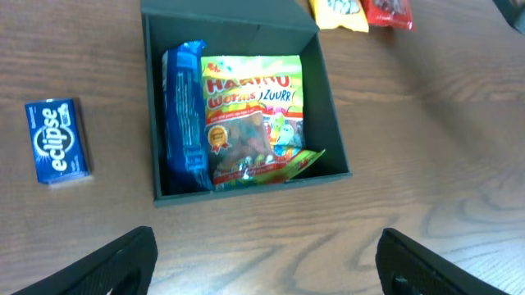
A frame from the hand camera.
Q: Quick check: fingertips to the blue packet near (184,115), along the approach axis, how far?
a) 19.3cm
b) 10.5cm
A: a) 19.3cm
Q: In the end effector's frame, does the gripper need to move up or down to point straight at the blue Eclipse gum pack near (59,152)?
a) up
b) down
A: b) down
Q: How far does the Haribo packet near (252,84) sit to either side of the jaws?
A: 1.5cm left
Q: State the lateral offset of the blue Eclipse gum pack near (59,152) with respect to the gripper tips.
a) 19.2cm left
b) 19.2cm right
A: a) 19.2cm left
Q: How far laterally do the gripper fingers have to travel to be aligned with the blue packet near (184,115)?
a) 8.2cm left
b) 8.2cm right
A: a) 8.2cm left
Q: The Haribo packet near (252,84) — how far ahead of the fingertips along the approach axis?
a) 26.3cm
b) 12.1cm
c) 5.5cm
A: a) 26.3cm
